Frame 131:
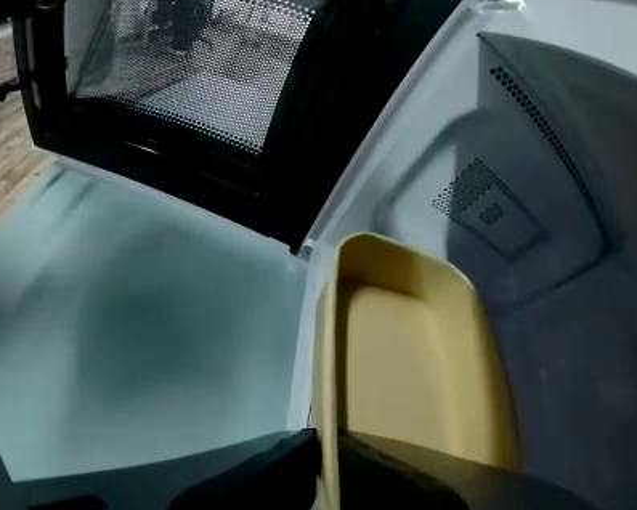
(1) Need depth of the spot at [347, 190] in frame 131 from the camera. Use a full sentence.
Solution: From the look of it, the spot at [347, 190] in frame 131 is 19 centimeters from the camera.
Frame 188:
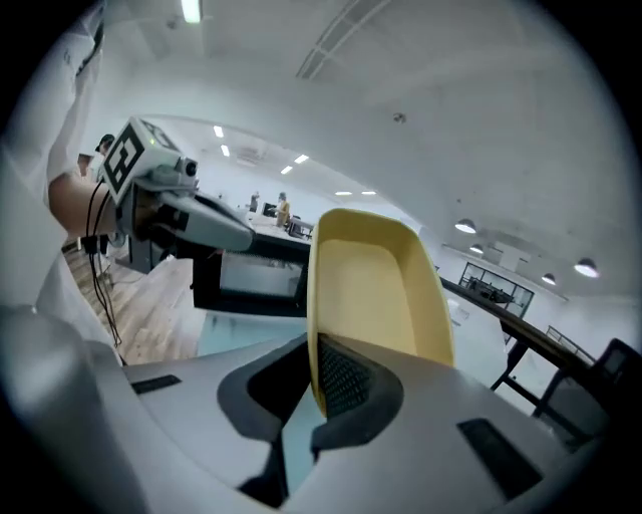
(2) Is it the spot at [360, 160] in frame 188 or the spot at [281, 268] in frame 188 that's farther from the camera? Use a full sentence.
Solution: Between the spot at [360, 160] in frame 188 and the spot at [281, 268] in frame 188, the more distant from the lens is the spot at [360, 160] in frame 188.
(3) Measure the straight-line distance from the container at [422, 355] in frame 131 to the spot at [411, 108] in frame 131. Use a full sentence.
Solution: The container at [422, 355] in frame 131 and the spot at [411, 108] in frame 131 sit about 15 centimeters from each other.
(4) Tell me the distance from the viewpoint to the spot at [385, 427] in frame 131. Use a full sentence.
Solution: In camera coordinates, the spot at [385, 427] in frame 131 has a depth of 10 centimeters.
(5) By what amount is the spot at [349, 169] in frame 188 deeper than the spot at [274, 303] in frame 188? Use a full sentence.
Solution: Depth-wise, the spot at [349, 169] in frame 188 exceeds the spot at [274, 303] in frame 188 by 237 centimeters.
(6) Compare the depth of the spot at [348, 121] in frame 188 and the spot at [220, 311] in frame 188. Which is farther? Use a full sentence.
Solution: Of the spot at [348, 121] in frame 188 and the spot at [220, 311] in frame 188, the more remote from the camera is the spot at [348, 121] in frame 188.
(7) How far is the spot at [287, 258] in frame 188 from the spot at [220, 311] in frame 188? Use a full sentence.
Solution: The spot at [287, 258] in frame 188 and the spot at [220, 311] in frame 188 are 24 centimeters apart.
